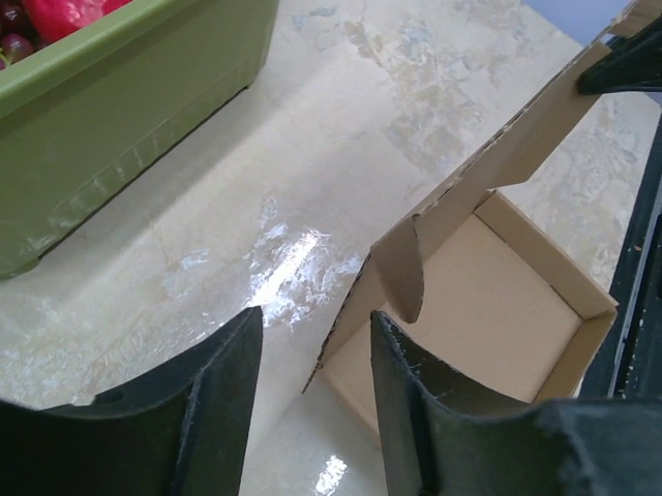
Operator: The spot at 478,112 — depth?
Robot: 47.8 centimeters.
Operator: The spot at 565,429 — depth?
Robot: 3.2 centimeters.
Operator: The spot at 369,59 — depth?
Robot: 46.0 centimeters.
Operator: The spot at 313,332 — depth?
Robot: 32.3 centimeters.
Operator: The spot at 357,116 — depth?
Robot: 42.3 centimeters.
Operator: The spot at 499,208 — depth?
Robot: 37.6 centimeters.
